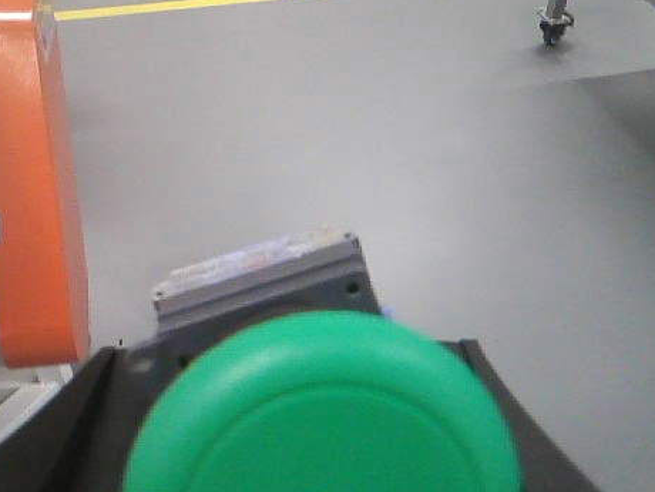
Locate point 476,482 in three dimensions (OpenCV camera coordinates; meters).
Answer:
(0.016, 0.025, 0.078)

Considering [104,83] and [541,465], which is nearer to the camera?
[541,465]

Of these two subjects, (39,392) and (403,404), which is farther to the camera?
(39,392)

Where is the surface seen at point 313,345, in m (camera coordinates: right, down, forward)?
(-0.002, 0.011, 0.081)

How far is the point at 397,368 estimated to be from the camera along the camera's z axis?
80 mm

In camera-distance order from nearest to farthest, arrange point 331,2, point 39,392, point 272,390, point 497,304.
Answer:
point 272,390, point 39,392, point 497,304, point 331,2

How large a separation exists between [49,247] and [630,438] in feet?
3.524

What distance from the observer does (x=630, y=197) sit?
1.779 metres

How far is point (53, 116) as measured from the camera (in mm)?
768

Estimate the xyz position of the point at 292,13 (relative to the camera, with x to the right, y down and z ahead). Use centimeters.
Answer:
(-11.7, -77.9, 233.3)

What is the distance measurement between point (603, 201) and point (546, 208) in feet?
0.483

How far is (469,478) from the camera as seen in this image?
0.256 feet

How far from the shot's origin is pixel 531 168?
6.022ft

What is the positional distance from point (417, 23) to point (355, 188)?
86.5 cm

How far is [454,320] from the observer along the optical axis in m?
1.485

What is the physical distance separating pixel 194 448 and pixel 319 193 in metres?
1.656

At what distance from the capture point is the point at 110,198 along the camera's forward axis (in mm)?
1667

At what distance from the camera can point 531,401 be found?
1339mm

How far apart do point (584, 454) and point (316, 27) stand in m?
1.529

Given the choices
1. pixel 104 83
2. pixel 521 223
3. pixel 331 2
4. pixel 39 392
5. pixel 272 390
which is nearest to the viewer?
pixel 272 390

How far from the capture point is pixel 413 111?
6.492ft

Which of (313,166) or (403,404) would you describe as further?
(313,166)

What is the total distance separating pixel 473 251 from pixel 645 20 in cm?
131.5
